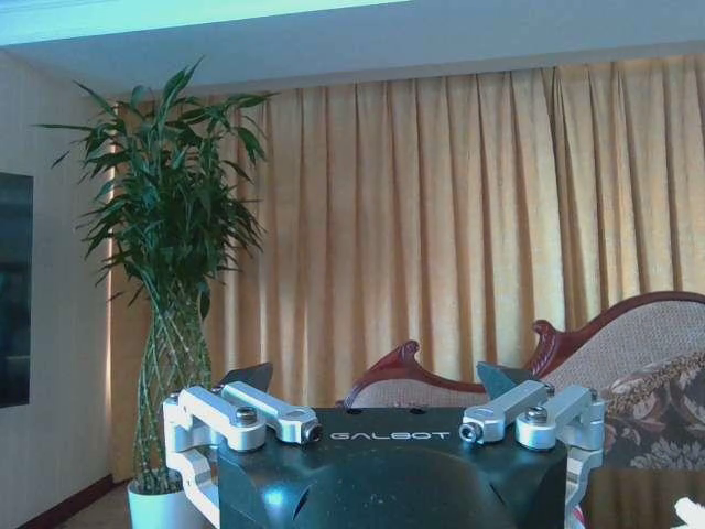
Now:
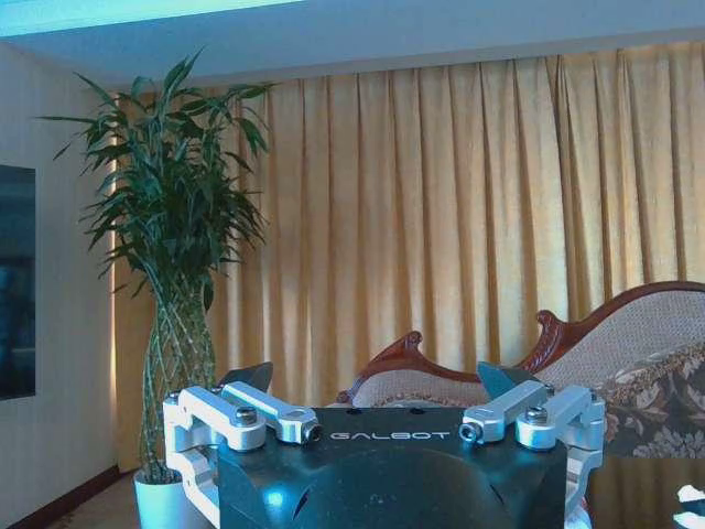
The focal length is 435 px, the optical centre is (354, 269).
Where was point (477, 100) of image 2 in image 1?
[474, 111]
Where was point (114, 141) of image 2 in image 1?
[112, 149]
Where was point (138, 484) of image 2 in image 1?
[131, 494]
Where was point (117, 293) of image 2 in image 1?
[113, 301]
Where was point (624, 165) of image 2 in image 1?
[619, 176]
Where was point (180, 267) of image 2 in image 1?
[177, 275]
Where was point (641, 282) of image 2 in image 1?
[637, 292]
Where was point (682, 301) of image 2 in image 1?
[678, 311]
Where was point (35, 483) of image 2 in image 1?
[27, 493]
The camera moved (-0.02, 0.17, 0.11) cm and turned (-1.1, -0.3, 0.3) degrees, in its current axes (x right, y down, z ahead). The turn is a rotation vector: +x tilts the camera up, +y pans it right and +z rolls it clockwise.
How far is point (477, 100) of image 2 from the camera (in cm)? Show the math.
Match in image 1: (474, 111)
Lens distortion: small
With the camera's turn undone = (474, 111) rotated by (1.1, 0.3, -0.3) degrees = (476, 101)
Parallax in x = 476 - 477 = -1 px, too small to triangulate
Depth ~ 244.8 cm
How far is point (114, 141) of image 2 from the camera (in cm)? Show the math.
Match in image 1: (112, 149)
Lens distortion: small
With the camera's turn undone = (112, 149) rotated by (1.1, 0.3, -0.3) degrees = (113, 142)
Parallax in x = 113 - 114 = -1 px, too small to triangulate
Depth ~ 227.6 cm
